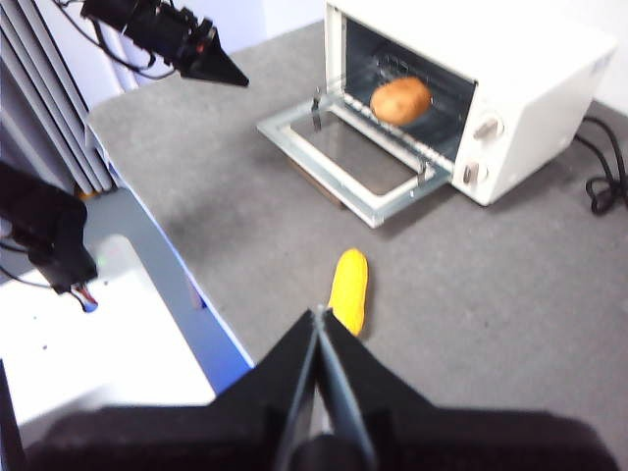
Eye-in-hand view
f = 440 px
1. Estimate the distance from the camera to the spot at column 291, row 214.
Its depth is about 66.8 centimetres.
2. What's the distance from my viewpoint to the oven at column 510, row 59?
54.4 centimetres from the camera.
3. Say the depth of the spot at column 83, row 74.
That's 140.1 centimetres.
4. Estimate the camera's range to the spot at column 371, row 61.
The depth is 78.1 centimetres.
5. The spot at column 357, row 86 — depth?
Somewhere near 78.8 centimetres.
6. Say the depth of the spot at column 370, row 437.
The depth is 6.9 centimetres.
